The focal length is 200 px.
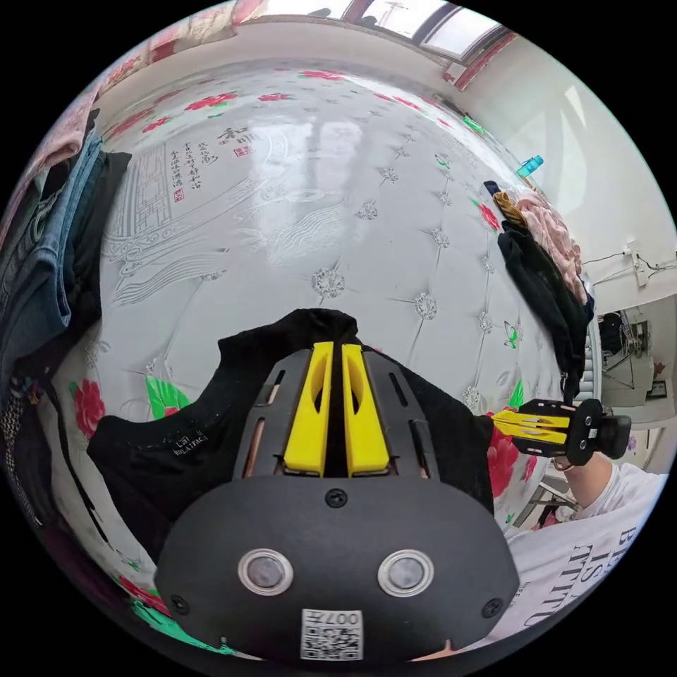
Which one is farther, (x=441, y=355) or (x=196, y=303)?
(x=441, y=355)

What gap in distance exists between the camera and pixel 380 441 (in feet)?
0.219

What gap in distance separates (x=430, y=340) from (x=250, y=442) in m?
0.191

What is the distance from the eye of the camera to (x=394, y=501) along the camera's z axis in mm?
45

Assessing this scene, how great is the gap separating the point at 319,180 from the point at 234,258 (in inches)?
5.74

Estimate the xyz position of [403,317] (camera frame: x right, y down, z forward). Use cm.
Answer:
(6.3, -2.6, 19.3)

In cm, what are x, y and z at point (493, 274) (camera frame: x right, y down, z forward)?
(25.0, -11.2, 25.4)

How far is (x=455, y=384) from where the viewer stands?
7.87 inches

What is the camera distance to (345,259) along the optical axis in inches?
7.33

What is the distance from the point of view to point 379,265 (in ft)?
0.640

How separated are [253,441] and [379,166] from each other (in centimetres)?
35.9

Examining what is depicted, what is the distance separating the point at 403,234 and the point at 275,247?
0.490 feet

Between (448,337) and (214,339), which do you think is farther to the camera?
(448,337)

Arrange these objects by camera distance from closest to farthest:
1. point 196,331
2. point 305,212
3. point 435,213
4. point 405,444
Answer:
point 405,444, point 196,331, point 305,212, point 435,213

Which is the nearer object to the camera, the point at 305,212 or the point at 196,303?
the point at 196,303

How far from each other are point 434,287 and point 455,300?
35mm

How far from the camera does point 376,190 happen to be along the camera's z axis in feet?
0.704

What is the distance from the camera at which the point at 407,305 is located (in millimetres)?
197

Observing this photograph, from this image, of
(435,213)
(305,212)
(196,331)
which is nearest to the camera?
(196,331)

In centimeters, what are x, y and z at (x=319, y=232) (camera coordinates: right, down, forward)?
(-2.1, -11.3, 18.4)

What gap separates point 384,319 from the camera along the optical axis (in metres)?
0.187

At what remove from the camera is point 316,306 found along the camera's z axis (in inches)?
6.84

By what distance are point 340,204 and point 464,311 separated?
0.649 feet
